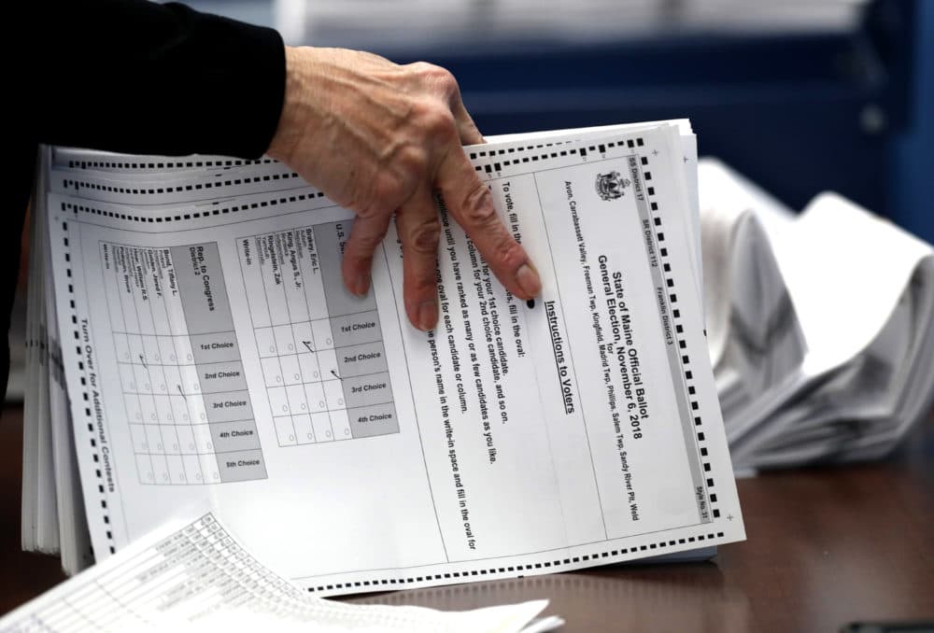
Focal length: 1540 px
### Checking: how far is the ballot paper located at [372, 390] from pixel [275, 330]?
Approximately 5.8 centimeters.

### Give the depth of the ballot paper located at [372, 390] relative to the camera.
Approximately 77.5 centimeters.

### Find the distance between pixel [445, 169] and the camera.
Approximately 75.6 centimeters.

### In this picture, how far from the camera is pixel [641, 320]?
Approximately 75.9 centimeters.

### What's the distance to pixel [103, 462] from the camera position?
Approximately 79.3 centimeters.

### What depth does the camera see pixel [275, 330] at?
Approximately 78.1 centimeters.

